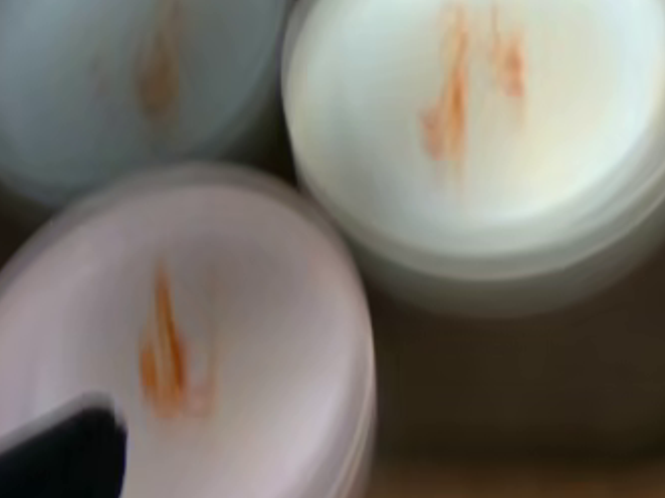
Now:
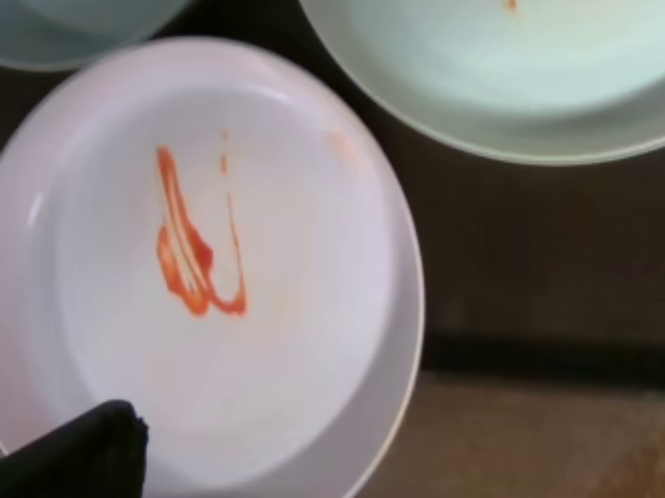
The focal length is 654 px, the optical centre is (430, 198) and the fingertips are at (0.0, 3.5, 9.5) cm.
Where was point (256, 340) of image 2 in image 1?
[215, 444]
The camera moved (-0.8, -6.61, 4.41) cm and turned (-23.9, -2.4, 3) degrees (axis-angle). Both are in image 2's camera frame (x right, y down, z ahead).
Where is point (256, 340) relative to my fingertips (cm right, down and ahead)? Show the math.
In image 1: (215, 444)
Lens distortion: small
Corrected for the turn = (215, 444) rotated by (23.9, 2.4, -3) degrees = (263, 169)
Shift in y = 169 - 340 = -171 px
Pixels from centre = 169 - 198 = -29 px
Depth = (focal length · move down - pixels from centre · move ahead) / shift = (654 · (-6.61) - (-29) · 4.41) / (-171) = (-4322.94 - (-127.89)) / (-171) = -4195.05 / (-171) = 24.5 cm
Right of the camera = (x - centre x) · depth / focal length = (256 - 430) · 24.5 / 654 = -6.5 cm
Down from the camera = (y - centre y) · depth / focal length = (340 - 198) · 24.5 / 654 = 5.3 cm
Offset = (right, down, depth) - fingertips = (-6.5, 5.3, 24.5) - (0.0, 3.5, 9.5) = (-6.5, 1.8, 15.0) cm
Between the fingers? no
